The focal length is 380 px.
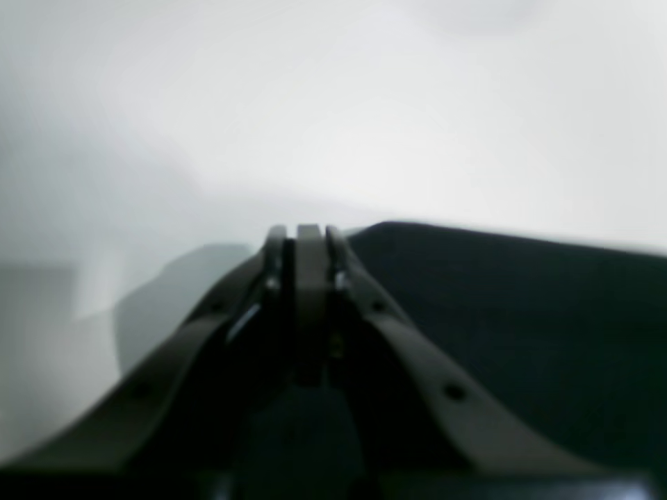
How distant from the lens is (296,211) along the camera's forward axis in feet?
0.564

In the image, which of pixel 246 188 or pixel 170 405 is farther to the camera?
pixel 246 188

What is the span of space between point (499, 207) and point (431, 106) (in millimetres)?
60

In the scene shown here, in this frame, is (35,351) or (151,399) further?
(35,351)

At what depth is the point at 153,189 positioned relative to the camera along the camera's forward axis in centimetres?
15.8

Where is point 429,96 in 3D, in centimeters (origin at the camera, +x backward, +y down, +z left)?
(-18.6, -7.3, -4.5)

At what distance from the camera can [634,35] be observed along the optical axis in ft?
0.704

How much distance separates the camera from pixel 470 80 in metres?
0.191

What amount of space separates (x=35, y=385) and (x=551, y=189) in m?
0.257

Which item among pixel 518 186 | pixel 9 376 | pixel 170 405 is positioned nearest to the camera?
pixel 170 405

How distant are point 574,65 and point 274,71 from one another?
15.5cm

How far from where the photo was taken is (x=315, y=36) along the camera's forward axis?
0.573 feet

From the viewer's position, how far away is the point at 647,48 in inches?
8.52

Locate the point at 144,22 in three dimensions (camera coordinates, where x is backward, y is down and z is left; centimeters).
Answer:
(-15.8, -10.0, 8.3)

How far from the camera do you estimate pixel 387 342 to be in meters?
0.075

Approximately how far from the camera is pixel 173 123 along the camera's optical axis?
160 mm

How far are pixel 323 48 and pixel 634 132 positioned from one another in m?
0.172

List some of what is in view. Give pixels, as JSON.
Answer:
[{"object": "cloth", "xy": [542, 312]}]
